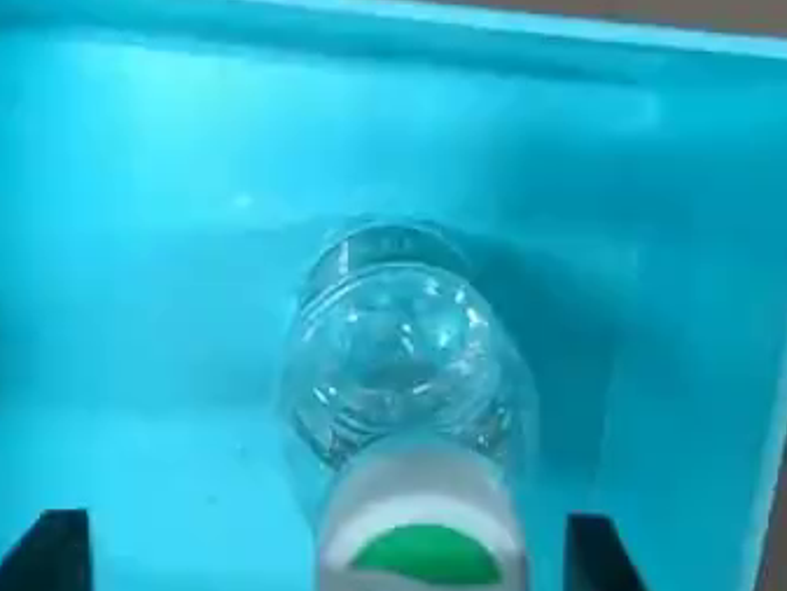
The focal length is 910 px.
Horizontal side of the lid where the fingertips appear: left
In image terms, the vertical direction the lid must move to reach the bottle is up.
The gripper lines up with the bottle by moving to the right.
